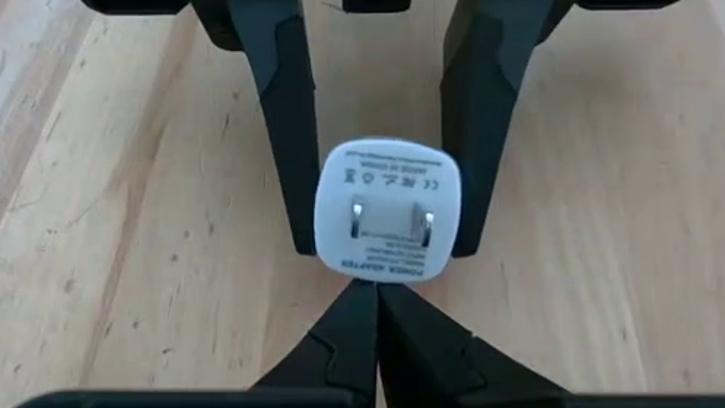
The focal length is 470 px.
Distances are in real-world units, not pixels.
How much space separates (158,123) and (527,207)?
12.4cm

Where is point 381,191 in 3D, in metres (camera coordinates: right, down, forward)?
(0.004, -0.002, 0.097)

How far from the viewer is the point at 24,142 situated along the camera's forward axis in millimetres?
161

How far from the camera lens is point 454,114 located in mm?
110

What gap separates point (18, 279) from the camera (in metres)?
0.134

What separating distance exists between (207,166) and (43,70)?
91 mm

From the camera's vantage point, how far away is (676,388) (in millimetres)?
113

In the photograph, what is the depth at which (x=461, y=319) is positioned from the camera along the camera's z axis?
0.123 metres

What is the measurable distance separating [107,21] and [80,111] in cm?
5.0

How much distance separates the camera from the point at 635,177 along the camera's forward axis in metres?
0.141

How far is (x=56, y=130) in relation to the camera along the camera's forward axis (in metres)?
0.163

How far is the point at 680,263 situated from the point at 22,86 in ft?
0.752

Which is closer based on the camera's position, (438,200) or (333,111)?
(438,200)

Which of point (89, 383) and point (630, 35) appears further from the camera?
point (630, 35)

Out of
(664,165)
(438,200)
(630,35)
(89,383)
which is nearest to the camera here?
(438,200)

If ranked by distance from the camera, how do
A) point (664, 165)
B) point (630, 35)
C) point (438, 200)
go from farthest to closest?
point (630, 35) → point (664, 165) → point (438, 200)

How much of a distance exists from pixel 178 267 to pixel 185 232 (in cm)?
1.1

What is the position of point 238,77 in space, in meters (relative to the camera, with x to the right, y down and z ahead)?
(-0.046, -0.046, 0.171)

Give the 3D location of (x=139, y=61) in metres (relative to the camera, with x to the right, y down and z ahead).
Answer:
(-0.087, -0.055, 0.178)

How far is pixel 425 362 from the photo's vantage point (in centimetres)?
6.6

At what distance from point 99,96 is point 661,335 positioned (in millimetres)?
192

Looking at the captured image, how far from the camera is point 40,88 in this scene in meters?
0.175
